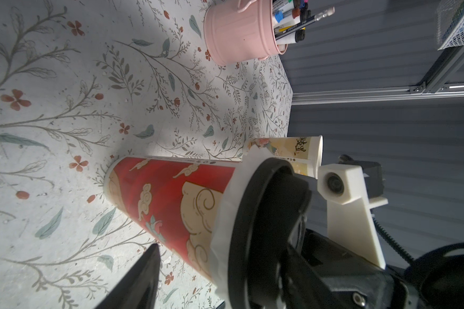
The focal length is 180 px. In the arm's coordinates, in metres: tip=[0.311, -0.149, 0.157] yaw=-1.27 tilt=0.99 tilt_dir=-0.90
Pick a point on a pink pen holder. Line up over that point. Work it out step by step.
Pink pen holder: pixel (237, 22)
Going straight down, the gripper lands at: (181, 232)
Gap right in the picture: about 0.183 m
Gap up in the picture: about 0.196 m
Picture right, in the arm's axes = (cos(yaw), sin(yaw)) = (cos(-1.27), sin(-1.27)) = (0.296, -0.955)
Picture up, in the arm's axes = (-sin(yaw), cos(yaw)) = (0.955, 0.296)
Move = gap right * picture right + gap up * picture up = 0.183 * (0.296, -0.955) + 0.196 * (0.955, 0.296) = (0.241, -0.117) m
Target = tip + move = (0.311, -0.149) + (0.241, -0.117) = (0.552, -0.266) m
Length of the move = sqrt(0.241^2 + (-0.117)^2) = 0.268 m
Lined up already (within 0.02 m)? 0.268 >= 0.02, so no
